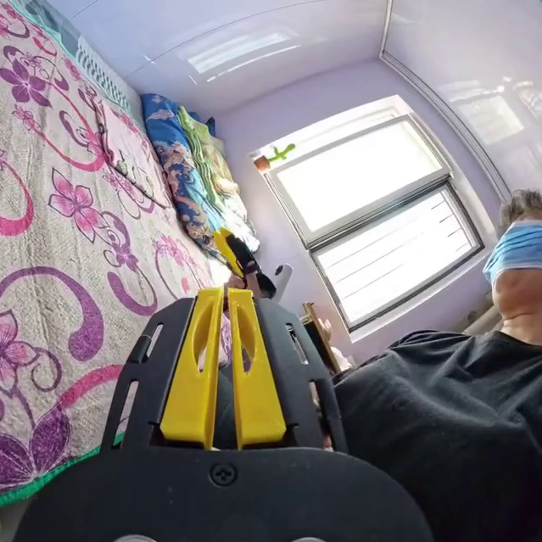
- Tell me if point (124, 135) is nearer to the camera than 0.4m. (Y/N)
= N
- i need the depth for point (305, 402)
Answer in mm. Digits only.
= 68
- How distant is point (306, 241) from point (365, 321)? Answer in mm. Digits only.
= 676
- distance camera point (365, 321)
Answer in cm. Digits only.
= 156.8
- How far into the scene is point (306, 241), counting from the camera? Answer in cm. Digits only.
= 158.2
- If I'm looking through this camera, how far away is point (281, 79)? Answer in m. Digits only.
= 1.602
